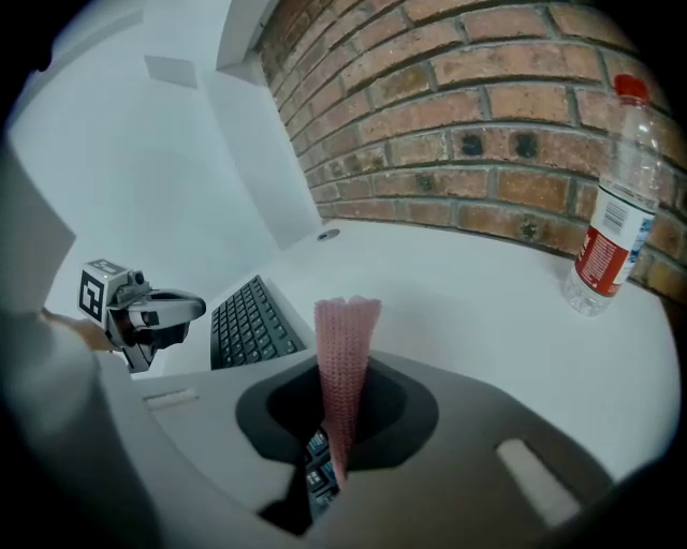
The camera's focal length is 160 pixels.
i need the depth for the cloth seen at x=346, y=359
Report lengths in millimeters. 69 mm.
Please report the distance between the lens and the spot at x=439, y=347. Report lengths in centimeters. 13 cm.
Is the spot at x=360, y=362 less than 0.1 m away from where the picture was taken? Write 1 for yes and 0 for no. 1
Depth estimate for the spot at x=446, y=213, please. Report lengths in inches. 10 in.
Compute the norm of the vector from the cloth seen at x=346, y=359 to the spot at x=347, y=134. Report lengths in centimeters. 42 cm.
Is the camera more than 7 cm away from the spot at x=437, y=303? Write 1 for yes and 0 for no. 1
